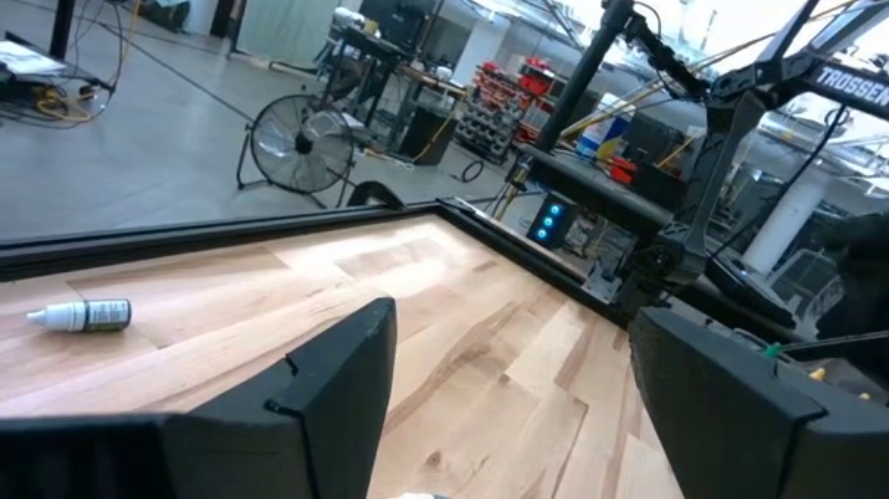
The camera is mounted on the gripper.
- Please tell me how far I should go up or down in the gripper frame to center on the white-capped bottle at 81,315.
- Down 9.0 cm
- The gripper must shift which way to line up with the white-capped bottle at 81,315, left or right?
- Left
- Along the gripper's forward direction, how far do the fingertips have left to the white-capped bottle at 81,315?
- 16.2 cm
